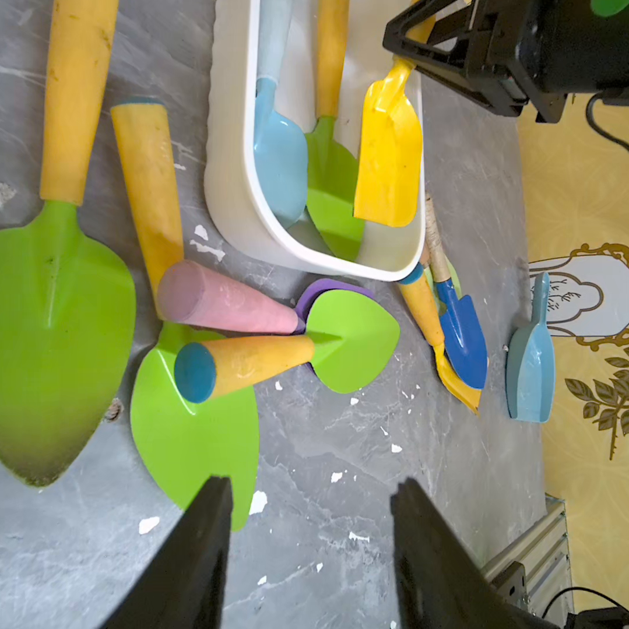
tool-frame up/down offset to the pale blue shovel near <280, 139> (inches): up: 1.8
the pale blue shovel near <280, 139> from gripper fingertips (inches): 9.1
